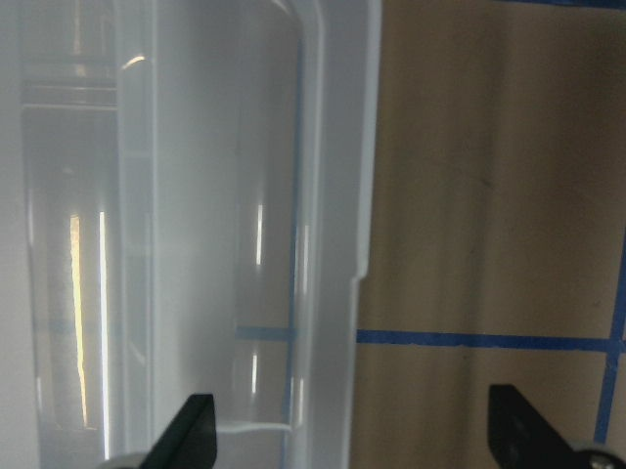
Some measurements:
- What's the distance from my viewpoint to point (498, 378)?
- Roughly 0.338m.
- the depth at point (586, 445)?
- Point (586, 445) sits about 0.348m away.
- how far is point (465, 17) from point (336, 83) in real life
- Roughly 0.095m in a straight line.
